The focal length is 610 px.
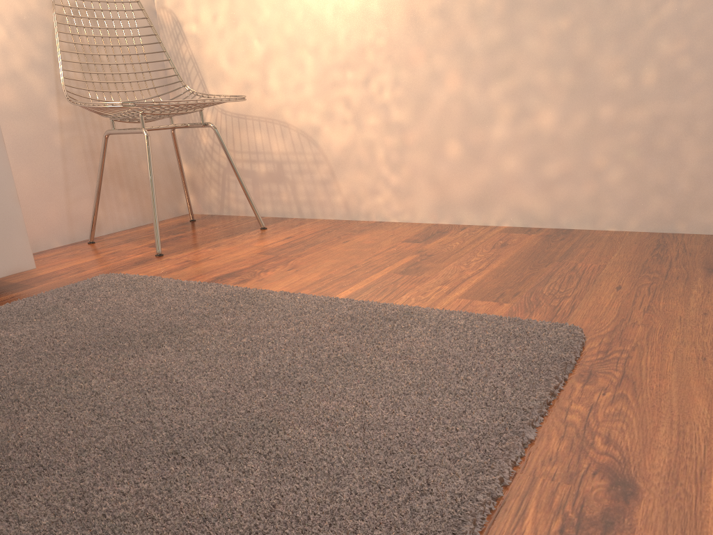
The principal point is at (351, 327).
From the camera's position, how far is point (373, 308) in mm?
1265

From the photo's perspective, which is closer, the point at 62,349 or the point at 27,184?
the point at 62,349

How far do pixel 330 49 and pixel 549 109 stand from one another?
798 mm

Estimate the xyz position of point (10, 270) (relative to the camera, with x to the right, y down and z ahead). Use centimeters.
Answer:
(-91, -15, 163)

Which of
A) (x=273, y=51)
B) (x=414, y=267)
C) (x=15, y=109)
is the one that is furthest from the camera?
(x=273, y=51)

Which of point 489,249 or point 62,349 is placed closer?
point 62,349

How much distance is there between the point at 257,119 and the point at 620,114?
132 cm

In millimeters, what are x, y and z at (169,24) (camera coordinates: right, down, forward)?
(-733, -1216, 2471)

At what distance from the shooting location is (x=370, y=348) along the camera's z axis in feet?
3.50

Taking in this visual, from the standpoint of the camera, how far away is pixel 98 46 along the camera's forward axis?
2.28 meters

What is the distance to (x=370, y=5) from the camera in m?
2.03

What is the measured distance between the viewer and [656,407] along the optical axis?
849mm

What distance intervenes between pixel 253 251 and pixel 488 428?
4.33 feet

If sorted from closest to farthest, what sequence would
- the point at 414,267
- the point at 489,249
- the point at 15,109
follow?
the point at 414,267 < the point at 489,249 < the point at 15,109

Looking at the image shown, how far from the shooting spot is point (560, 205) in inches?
76.2

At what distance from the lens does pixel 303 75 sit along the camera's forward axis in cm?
224

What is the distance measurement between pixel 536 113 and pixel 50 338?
150 cm

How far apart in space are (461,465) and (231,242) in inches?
61.0

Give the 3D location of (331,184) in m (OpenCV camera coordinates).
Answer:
(-0.08, -0.54, 2.33)

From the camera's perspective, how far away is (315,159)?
233cm

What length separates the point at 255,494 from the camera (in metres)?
0.68

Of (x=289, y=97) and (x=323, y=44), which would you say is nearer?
(x=323, y=44)

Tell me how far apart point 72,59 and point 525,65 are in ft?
5.15
